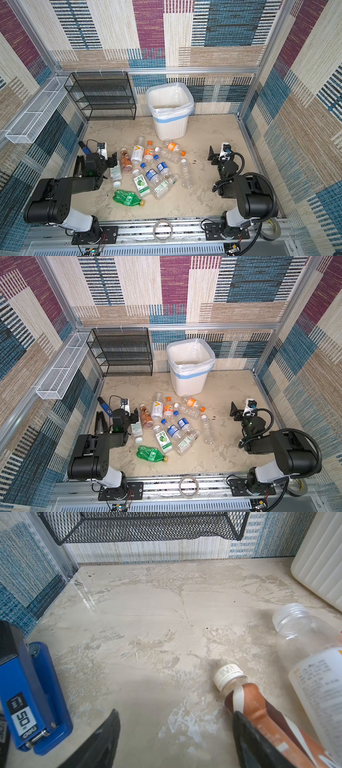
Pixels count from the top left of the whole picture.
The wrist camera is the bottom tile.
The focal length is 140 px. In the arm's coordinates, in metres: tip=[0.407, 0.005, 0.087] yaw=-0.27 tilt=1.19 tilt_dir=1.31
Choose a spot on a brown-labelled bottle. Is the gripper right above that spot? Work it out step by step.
Brown-labelled bottle: at (251, 707)
Going straight down, the gripper lands at: (176, 737)
Offset right in the image ≈ 0.068 m
Offset up in the image ≈ 0.015 m
Image right, in the arm's axes = (cos(yaw), sin(yaw)) = (cos(-0.27), sin(-0.27)) = (0.964, -0.267)
Image up, in the arm's axes = (-sin(yaw), cos(yaw)) = (0.267, 0.964)
Move = offset right × image right + offset up × image up = 0.068 × (0.964, -0.267) + 0.015 × (0.267, 0.964) = (0.070, -0.004) m
Target = tip + move = (0.407, 0.005) + (0.070, -0.004) = (0.477, 0.001) m
Length of the move = √(0.070² + (-0.004)²) = 0.070 m
Lined up (within 0.02 m)? 0.070 ≥ 0.02, so no
